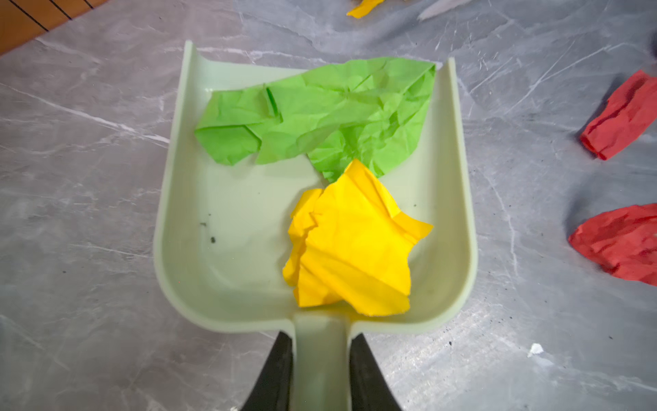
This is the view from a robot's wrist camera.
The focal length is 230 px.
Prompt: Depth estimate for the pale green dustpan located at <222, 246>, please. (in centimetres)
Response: 10.7cm from the camera.

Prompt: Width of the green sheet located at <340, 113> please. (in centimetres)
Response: Probably around 5.0cm.

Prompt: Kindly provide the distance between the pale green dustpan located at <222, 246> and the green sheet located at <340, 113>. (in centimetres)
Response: Looks like 8.2cm.

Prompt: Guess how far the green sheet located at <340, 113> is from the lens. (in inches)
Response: Estimated at 4.5in.

